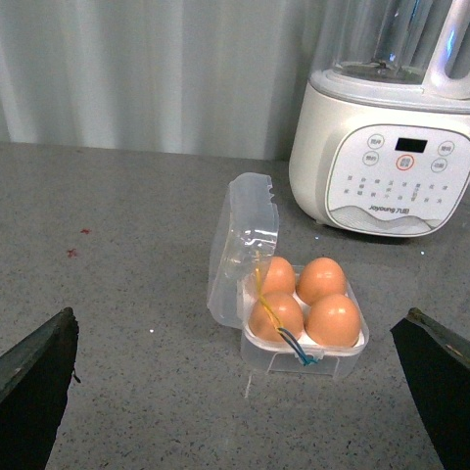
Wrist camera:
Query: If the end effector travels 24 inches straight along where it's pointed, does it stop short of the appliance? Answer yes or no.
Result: No
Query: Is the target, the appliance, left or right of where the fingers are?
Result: Right
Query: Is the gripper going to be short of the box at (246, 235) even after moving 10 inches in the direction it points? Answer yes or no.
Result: No
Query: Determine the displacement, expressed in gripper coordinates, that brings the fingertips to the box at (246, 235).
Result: Right: 0.8 inches, down: 2.1 inches, forward: 5.6 inches
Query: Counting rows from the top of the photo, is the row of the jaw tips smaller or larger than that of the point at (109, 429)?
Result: Smaller
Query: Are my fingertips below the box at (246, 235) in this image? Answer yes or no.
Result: Yes
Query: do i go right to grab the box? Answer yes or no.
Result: Yes
